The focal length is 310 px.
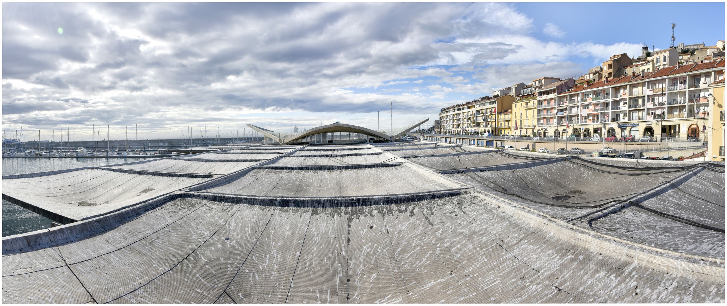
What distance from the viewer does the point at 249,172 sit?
22.9 m

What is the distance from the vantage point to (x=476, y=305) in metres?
6.89

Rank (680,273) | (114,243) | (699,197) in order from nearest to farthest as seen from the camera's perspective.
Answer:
1. (680,273)
2. (114,243)
3. (699,197)

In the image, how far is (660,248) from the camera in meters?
7.22

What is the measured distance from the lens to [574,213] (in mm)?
10875

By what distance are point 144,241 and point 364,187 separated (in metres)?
11.8

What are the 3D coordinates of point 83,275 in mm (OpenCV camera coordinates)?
(-7113, 3114, 7969)

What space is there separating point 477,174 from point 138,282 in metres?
18.7

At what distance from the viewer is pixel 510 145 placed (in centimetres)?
5881

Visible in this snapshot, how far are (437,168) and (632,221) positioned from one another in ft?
51.9

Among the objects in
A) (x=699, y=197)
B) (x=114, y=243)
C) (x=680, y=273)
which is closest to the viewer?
(x=680, y=273)

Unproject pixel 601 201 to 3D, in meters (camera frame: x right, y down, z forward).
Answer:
(10.53, 2.14, 13.87)

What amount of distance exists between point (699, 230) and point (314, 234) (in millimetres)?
12082

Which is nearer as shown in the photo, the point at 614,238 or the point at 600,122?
the point at 614,238

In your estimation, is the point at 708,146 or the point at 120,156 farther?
the point at 120,156

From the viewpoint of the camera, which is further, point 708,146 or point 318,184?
point 708,146

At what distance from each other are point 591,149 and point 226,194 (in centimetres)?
5101

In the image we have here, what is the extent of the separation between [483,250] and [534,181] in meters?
15.2

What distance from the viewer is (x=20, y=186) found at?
20578 millimetres

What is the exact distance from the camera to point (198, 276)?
344 inches

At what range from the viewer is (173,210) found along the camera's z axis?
12750mm

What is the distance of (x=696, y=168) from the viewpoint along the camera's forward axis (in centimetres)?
2008

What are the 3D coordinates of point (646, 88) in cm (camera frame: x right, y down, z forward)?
(4552, -1038, 5031)
